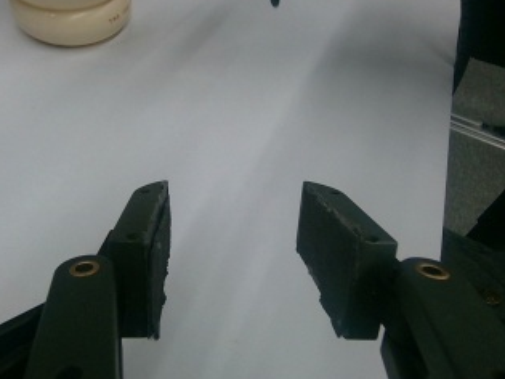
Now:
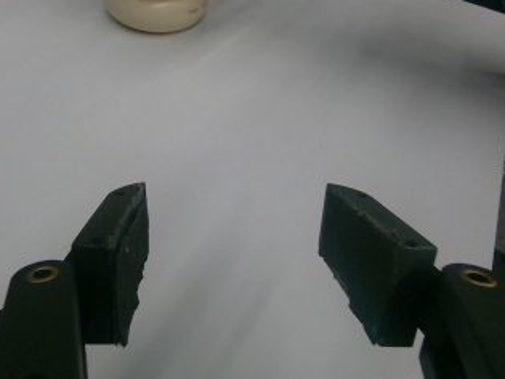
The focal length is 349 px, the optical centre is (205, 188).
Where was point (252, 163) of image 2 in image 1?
[189, 188]
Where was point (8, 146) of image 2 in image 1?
out of view
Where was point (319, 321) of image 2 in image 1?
[267, 361]
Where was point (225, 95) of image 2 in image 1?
[157, 112]
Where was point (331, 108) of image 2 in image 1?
[271, 113]
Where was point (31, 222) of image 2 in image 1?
out of view
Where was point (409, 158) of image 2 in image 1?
[354, 160]
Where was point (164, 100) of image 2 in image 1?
[90, 126]
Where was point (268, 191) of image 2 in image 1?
[208, 219]
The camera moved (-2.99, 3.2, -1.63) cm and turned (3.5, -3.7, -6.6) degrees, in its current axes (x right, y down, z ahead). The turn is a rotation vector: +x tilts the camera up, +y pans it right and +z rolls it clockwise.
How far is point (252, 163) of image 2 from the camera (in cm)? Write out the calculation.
Same point in image 1: (189, 188)
Lens distortion: small
With the camera's turn undone = (189, 188) rotated by (-3.5, 3.7, 6.6) degrees = (210, 209)
Disparity in y = 209 - 163 = 46 px
Pixels from centre = 209 - 188 = 21 px
Depth = (focal length × move down - pixels from centre × move ahead) / disparity = (349 × 3.2 - 21 × (-1.63)) / 46 = (1116.8 - (-34.23)) / 46 = 1151.03 / 46 = 25.0 cm
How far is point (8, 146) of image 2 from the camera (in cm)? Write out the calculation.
Same point in image 1: out of view, so can't triangulate
Estimated depth ≈ 23.7 cm
